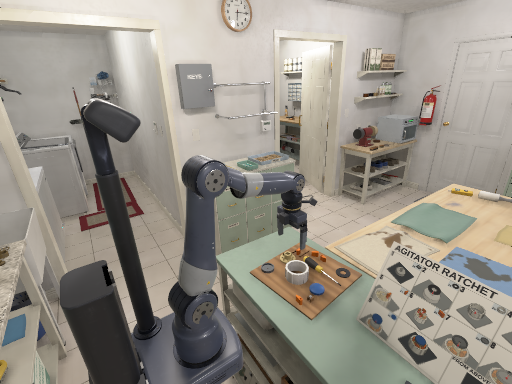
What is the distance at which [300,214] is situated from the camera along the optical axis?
90.2 centimetres

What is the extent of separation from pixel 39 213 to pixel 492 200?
3.20 m

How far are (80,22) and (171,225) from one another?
87.65 inches

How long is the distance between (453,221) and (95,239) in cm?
344.7

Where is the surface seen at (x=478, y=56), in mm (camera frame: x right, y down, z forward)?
(2666, -1624, 3190)

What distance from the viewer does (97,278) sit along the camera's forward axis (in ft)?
1.93

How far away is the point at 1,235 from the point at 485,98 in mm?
4997

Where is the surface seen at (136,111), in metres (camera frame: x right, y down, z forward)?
(-1.658, -1.117, 3.694)

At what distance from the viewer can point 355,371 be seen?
0.76m

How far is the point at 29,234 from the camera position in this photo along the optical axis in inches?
64.54

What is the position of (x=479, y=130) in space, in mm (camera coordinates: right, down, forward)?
(2813, -774, 3351)

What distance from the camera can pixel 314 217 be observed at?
11.283 ft

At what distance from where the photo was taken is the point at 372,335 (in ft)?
2.84

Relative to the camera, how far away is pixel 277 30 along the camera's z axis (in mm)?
2685

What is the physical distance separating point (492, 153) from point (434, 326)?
362.6cm

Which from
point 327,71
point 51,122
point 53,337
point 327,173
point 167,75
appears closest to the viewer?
point 53,337

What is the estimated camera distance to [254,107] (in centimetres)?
282.1

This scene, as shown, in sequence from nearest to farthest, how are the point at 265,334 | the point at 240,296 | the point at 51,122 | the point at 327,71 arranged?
the point at 265,334 < the point at 240,296 < the point at 327,71 < the point at 51,122

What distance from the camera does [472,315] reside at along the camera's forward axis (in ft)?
2.29

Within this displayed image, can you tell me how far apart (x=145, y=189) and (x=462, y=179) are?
4816 millimetres

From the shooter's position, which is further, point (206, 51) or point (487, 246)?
point (206, 51)

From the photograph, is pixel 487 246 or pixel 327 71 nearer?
pixel 487 246

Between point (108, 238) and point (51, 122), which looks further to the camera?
point (51, 122)
